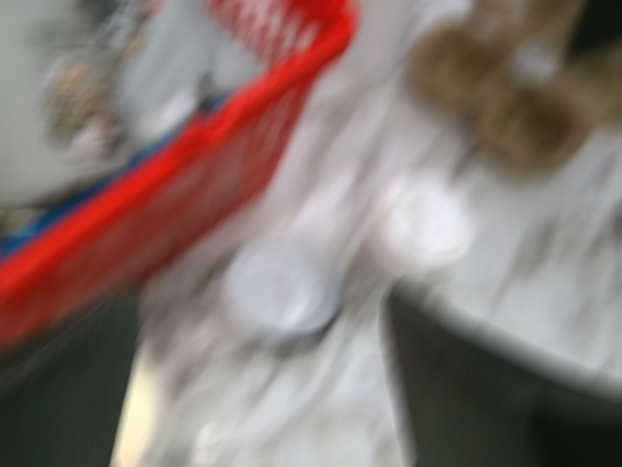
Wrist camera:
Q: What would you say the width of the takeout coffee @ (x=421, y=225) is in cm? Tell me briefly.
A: I'd estimate 9.0 cm.
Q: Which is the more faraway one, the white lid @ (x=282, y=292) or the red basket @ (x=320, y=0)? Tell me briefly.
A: Farther: the white lid
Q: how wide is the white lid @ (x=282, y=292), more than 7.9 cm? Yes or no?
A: Yes.
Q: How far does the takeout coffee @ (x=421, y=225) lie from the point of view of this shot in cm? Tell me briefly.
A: Estimated at 42.4 cm.
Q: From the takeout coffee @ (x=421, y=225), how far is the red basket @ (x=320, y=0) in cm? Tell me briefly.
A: 19.1 cm or so.
